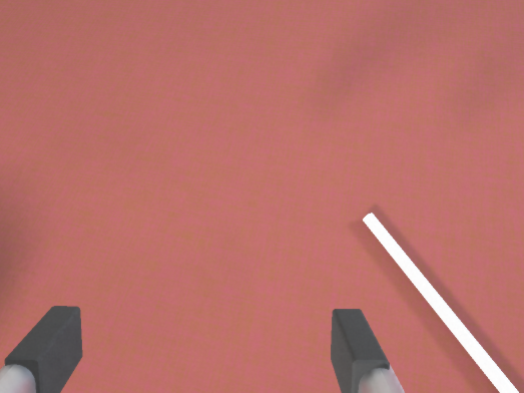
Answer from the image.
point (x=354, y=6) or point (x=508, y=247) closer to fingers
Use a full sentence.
Out of point (x=354, y=6) and point (x=508, y=247), the TCP is closer to point (x=508, y=247).

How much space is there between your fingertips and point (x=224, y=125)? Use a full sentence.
The Euclidean distance from the gripper fingertips to point (x=224, y=125) is 7.2 in.

